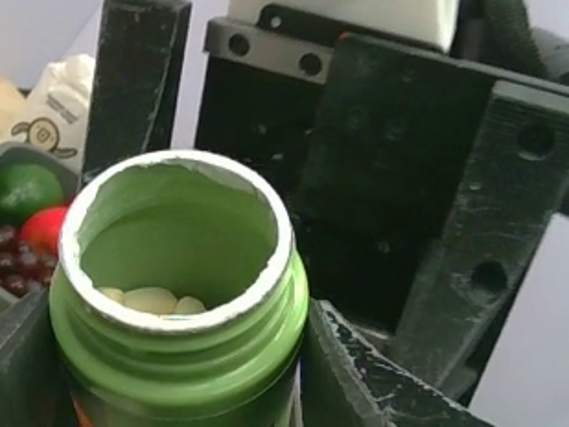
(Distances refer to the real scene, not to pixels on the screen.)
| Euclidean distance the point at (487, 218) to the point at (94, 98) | 9.8 centimeters |
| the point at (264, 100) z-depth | 19.8 centimeters |
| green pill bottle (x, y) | (179, 350) |
